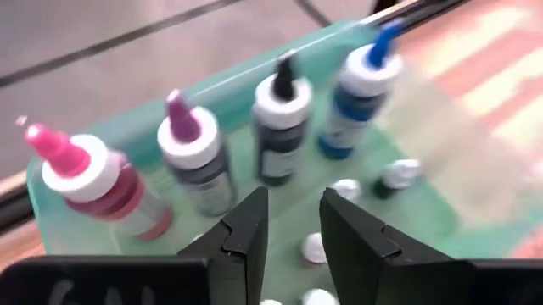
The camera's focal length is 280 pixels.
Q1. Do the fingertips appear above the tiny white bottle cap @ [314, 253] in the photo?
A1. Yes

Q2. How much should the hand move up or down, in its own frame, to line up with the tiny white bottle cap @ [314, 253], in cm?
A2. down 6.8

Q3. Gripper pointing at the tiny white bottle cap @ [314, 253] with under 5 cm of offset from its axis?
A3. No

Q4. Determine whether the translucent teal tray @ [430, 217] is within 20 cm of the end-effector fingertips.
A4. Yes

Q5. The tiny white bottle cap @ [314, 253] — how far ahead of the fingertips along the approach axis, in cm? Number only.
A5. 5.1

